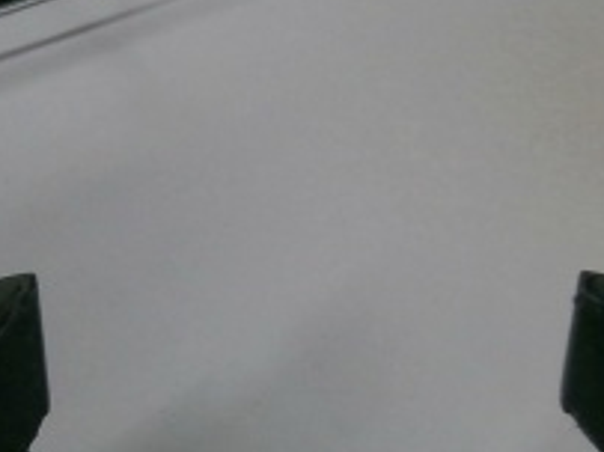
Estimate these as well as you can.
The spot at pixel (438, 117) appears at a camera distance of 22 centimetres.
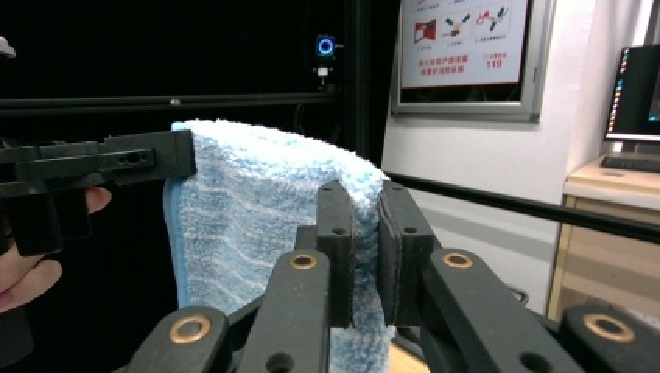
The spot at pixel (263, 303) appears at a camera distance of 6 centimetres.
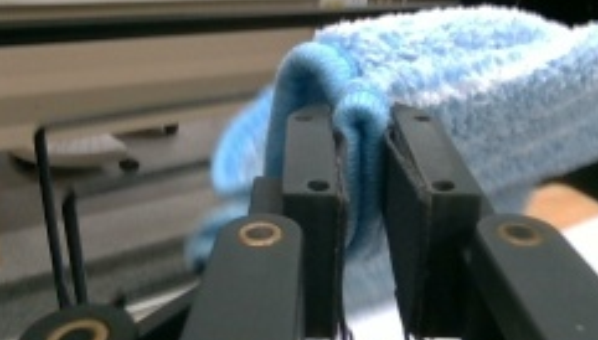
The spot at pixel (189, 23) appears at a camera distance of 102 centimetres.
